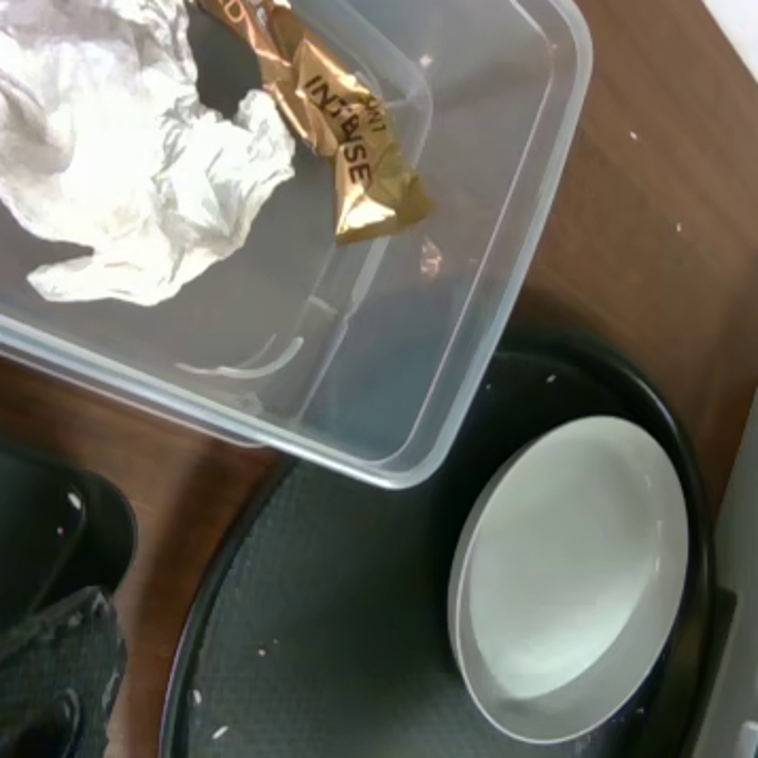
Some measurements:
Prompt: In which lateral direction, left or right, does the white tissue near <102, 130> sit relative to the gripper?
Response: left

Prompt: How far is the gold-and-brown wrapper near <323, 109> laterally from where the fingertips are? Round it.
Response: 6 cm left

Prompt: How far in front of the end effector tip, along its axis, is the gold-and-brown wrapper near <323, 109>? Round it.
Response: 22 cm

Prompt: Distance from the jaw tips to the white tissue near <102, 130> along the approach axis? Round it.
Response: 17 cm

